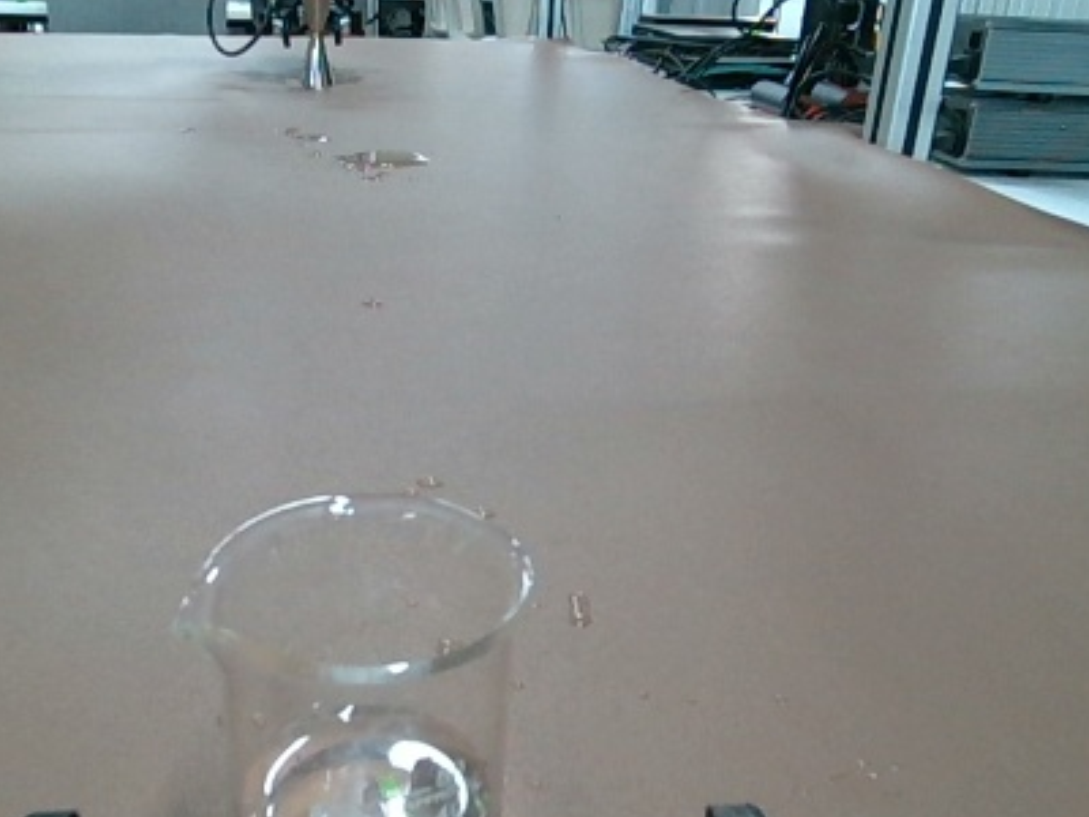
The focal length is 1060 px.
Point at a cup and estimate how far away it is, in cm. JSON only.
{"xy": [358, 616], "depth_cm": 24.7}
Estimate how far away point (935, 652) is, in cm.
24.7
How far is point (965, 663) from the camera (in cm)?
24.4
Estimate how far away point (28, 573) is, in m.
0.263
